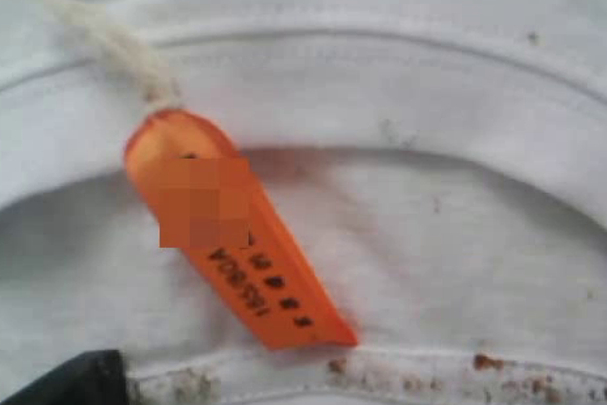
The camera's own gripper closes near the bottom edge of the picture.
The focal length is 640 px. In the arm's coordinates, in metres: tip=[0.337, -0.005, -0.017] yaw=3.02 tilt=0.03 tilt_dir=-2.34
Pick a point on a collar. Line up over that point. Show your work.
Collar: at (391, 387)
Where the gripper would land: (384, 386)
Offset right in the picture ≈ 0.002 m
Offset up in the picture ≈ -0.001 m
Picture right, in the arm's axes = (cos(yaw), sin(yaw)) = (cos(3.02), sin(3.02)) = (-0.993, 0.121)
Picture up, in the arm's axes = (-sin(yaw), cos(yaw)) = (-0.121, -0.993)
Move = offset right × picture right + offset up × picture up = 0.002 × (-0.993, 0.121) + (-0.001) × (-0.121, -0.993) = (-0.002, 0.001) m
Target = tip + move = (0.337, -0.005) + (-0.002, 0.001) = (0.335, -0.004) m
Distance to move = √((-0.002)² + 0.001²) = 0.002 m
Lined up to begin with (within 0.02 m)? 0.002 < 0.02, so yes
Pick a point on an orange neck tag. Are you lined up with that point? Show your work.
Orange neck tag: at (240, 236)
Where the gripper would land: (384, 386)
Offset right in the picture ≈ -0.023 m
Offset up in the picture ≈ 0.033 m
Picture right, in the arm's axes = (cos(yaw), sin(yaw)) = (cos(3.02), sin(3.02)) = (-0.993, 0.121)
Picture up, in the arm's axes = (-sin(yaw), cos(yaw)) = (-0.121, -0.993)
Move = offset right × picture right + offset up × picture up = -0.023 × (-0.993, 0.121) + 0.033 × (-0.121, -0.993) = (0.019, -0.036) m
Target = tip + move = (0.337, -0.005) + (0.019, -0.036) = (0.356, -0.041) m
Distance to move = √(0.019² + (-0.036)²) = 0.041 m
Lined up (within 0.02 m)? 0.041 ≥ 0.02, so no
